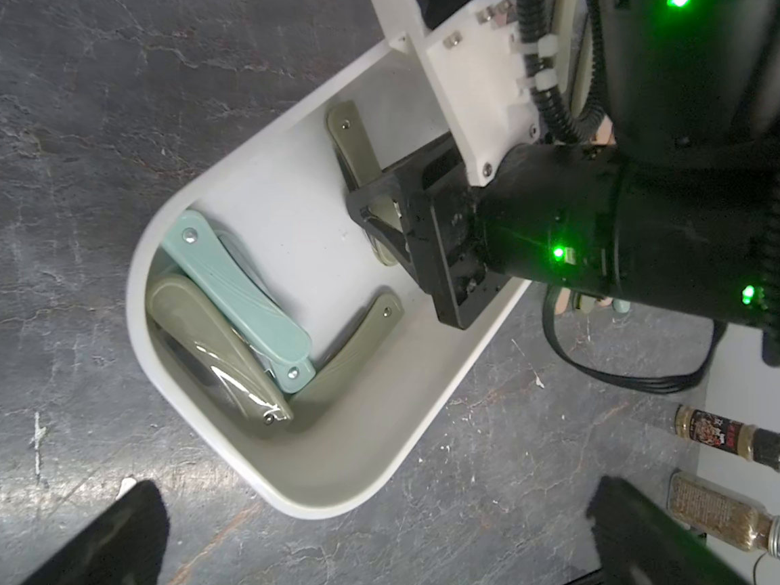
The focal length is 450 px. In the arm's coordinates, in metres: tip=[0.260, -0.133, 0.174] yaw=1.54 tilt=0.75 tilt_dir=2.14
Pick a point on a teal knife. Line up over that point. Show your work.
Teal knife: pixel (235, 302)
Where the gripper would land: (186, 339)
Offset right in the picture ~ 0.024 m
Offset up in the picture ~ 0.013 m
Picture right, in the arm's axes = (cos(yaw), sin(yaw)) = (cos(1.54), sin(1.54)) = (0.031, 1.000)
Picture up, in the arm's axes = (-sin(yaw), cos(yaw)) = (-1.000, 0.031)
Move = offset right * picture right + offset up * picture up = 0.024 * (0.031, 1.000) + 0.013 * (-1.000, 0.031) = (-0.012, 0.024) m
Target = tip + move = (0.260, -0.133) + (-0.012, 0.024) = (0.248, -0.109) m
Length of the move = sqrt((-0.012)**2 + 0.024**2) = 0.027 m
Lined up already (within 0.02 m)? 0.027 >= 0.02, so no
